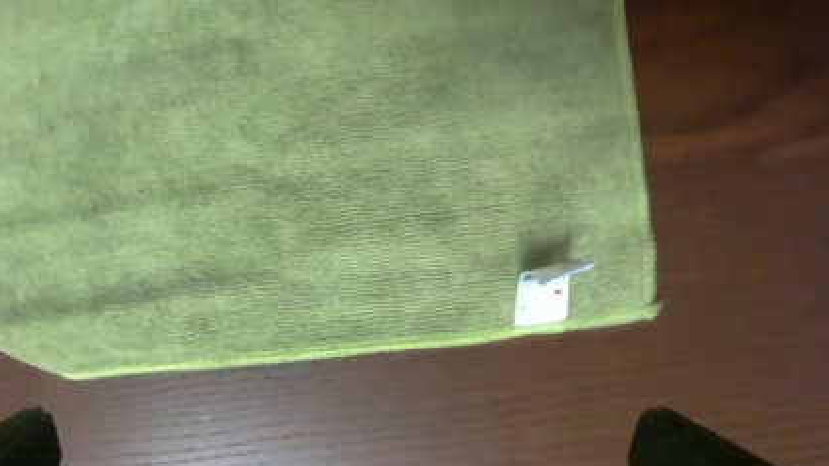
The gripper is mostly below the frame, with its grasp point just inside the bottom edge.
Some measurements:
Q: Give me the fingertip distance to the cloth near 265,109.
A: around 19.5cm
